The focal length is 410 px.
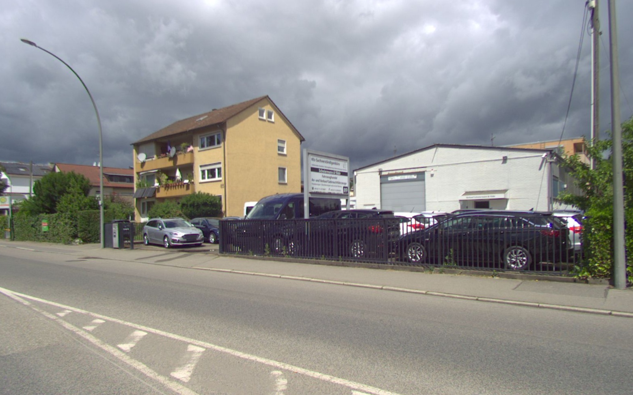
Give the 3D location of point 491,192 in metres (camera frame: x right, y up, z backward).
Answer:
(12.42, 0.33, -29.34)

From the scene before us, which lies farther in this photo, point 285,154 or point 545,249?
point 285,154

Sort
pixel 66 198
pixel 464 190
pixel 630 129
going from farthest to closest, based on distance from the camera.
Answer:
pixel 464 190 > pixel 66 198 > pixel 630 129

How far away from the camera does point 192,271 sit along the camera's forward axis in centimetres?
1220

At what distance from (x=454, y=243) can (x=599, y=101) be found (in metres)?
4.57

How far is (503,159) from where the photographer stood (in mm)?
28940

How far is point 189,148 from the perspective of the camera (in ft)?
127

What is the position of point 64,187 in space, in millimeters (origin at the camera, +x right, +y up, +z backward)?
(-16564, 644, -26164)

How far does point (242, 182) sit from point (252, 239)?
20470 millimetres

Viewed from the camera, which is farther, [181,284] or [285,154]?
[285,154]

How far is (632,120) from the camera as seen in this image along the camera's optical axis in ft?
30.5

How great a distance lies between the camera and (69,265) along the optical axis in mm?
14029

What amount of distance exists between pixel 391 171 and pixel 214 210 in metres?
14.9

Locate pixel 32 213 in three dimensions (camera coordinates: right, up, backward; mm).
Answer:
(-20319, -1144, -28321)

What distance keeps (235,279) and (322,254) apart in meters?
3.27

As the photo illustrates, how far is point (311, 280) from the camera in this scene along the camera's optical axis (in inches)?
393

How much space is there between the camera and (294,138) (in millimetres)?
40783

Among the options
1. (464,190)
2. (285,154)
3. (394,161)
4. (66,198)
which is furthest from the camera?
(285,154)

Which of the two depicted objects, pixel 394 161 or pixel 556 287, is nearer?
pixel 556 287

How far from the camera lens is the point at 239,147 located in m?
34.7

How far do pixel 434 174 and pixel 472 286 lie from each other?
24409 millimetres

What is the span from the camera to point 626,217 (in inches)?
314

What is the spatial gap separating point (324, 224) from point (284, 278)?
8.75 ft
